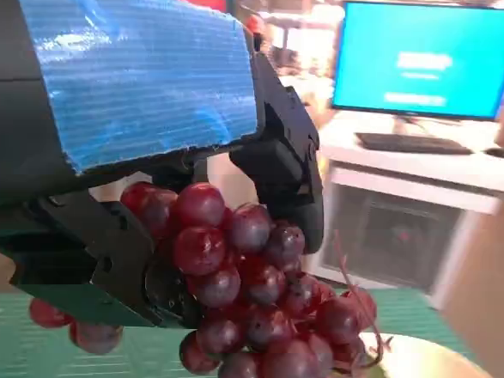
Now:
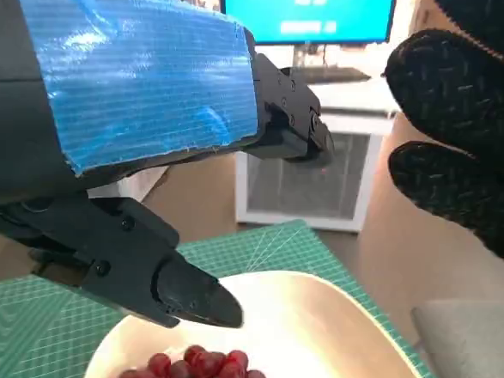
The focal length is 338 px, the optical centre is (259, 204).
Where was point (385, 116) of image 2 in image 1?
[483, 191]
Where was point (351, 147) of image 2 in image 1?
[439, 217]
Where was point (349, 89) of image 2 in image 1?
[448, 161]
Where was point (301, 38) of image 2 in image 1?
[404, 108]
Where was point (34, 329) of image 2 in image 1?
[172, 342]
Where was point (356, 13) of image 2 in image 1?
[463, 90]
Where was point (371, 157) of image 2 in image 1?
[460, 232]
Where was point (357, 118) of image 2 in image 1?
[453, 191]
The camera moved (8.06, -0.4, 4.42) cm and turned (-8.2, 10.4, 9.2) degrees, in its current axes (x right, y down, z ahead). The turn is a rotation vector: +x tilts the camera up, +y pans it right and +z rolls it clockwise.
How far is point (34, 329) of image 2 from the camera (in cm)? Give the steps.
Match in image 1: (172, 342)
Lens distortion: small
With the camera's turn undone = (172, 342) rotated by (8.2, -10.4, -9.2) degrees = (129, 312)
Shift in x = 129 - 34 = 95 px
Pixels from centre = 129 - 259 = -130 px
Depth = (focal length × move right - pixels from centre × move ahead) / shift = (338 × 8.06 - (-130) × 4.42) / 95 = (2724.28 - (-574.6)) / 95 = 3298.88 / 95 = 34.7 cm
